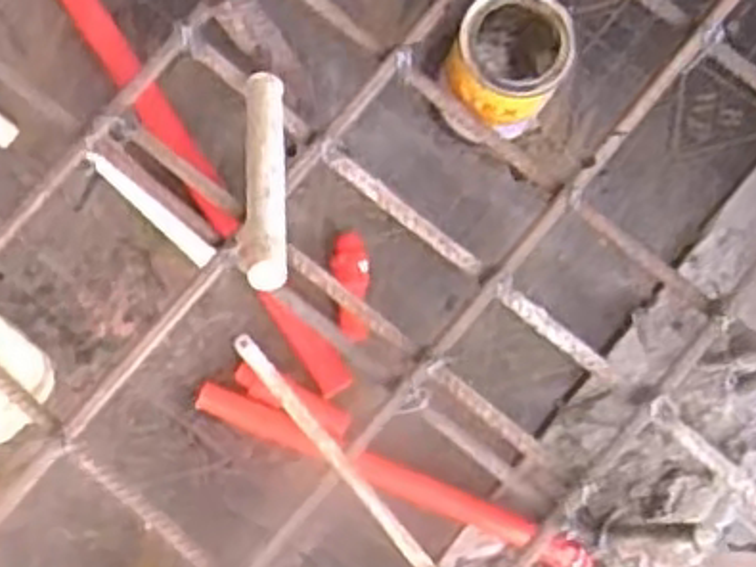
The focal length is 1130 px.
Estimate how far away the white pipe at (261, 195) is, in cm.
76.2
